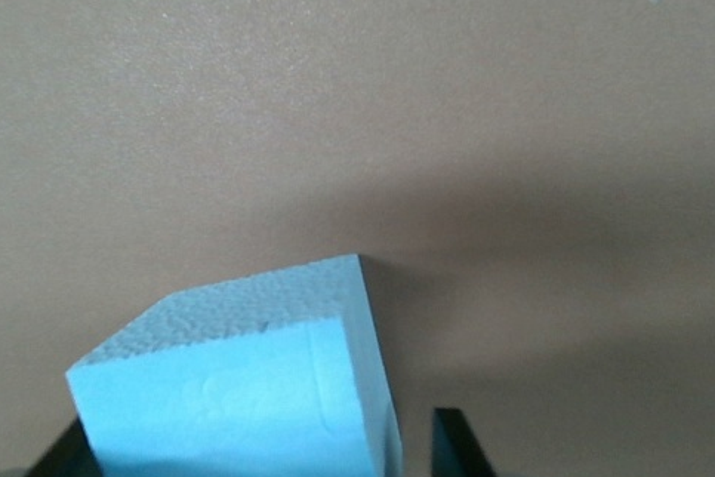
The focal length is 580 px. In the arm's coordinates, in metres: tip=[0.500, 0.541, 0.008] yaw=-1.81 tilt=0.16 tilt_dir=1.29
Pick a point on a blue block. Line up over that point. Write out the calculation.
Blue block: pixel (244, 436)
Going straight down, the gripper lands at: (279, 422)
Error right in the picture: about 0.005 m, after correcting for the viewing angle (in raw pixels, the point is left of the landing spot)
Error up in the picture: about 0.024 m, after correcting for the viewing angle (in raw pixels, the point is below the landing spot)
Picture right, in the arm's axes = (cos(yaw), sin(yaw)) = (cos(-1.81), sin(-1.81)) = (-0.237, -0.972)
Picture up, in the arm's axes = (-sin(yaw), cos(yaw)) = (0.972, -0.237)
Move = error right * picture right + error up * picture up = 0.005 * (-0.237, -0.972) + 0.024 * (0.972, -0.237) = (0.022, -0.011) m
New position = tip + move = (0.500, 0.541) + (0.022, -0.011) = (0.522, 0.530) m
Length of the move = sqrt(0.022^2 + (-0.011)^2) = 0.025 m
Lined up to begin with (within 0.02 m)? 0.025 >= 0.02, so no
